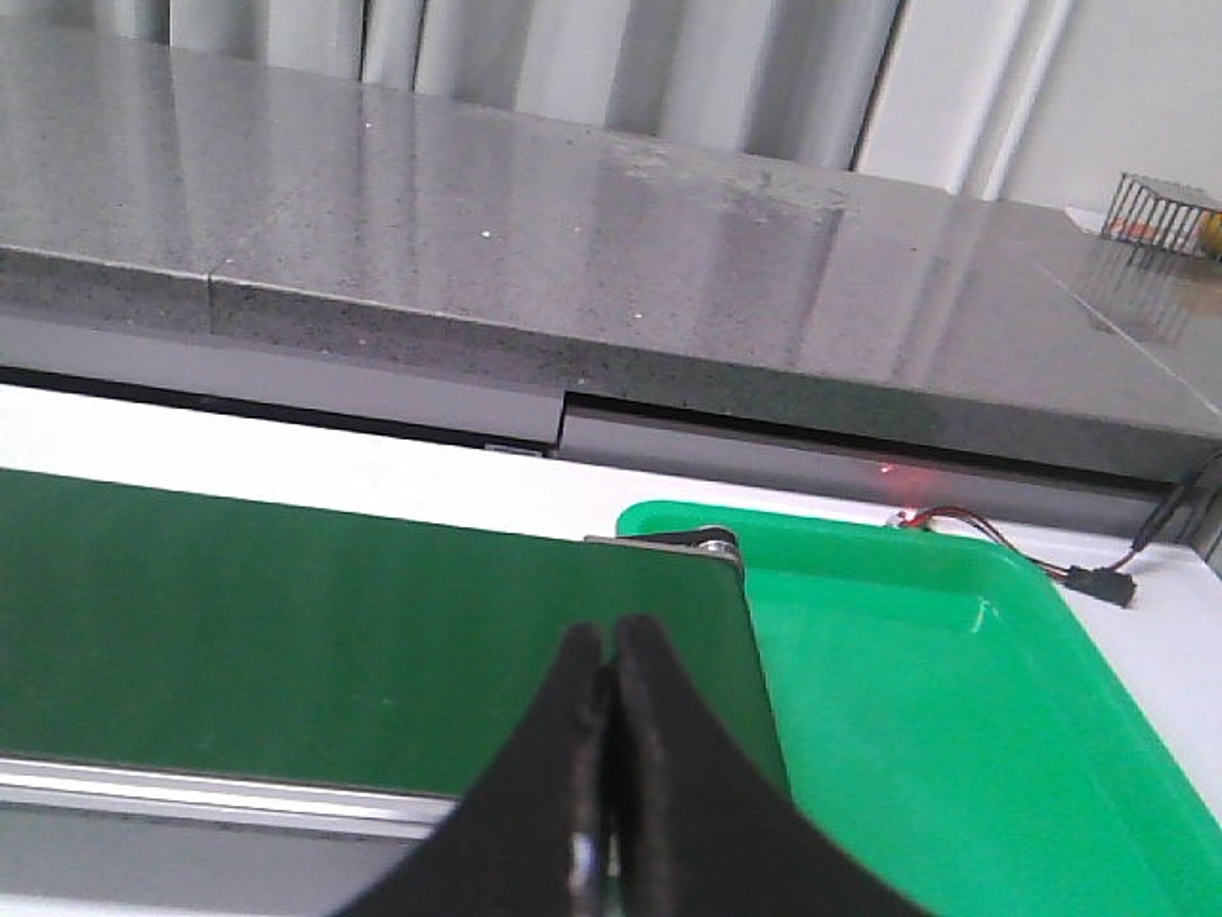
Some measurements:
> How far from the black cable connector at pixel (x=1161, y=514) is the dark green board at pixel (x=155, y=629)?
61.9cm
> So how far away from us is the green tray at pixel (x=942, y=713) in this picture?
48.6cm
